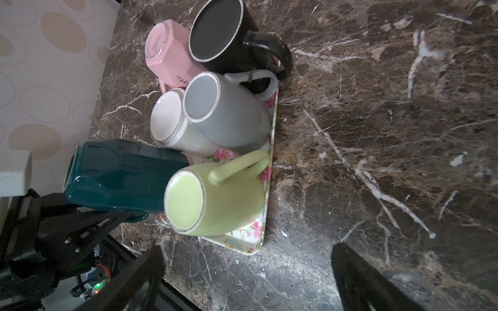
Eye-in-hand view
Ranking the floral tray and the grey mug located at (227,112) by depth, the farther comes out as the floral tray.
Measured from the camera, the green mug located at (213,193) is 167 mm away.
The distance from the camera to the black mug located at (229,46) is 181 mm.
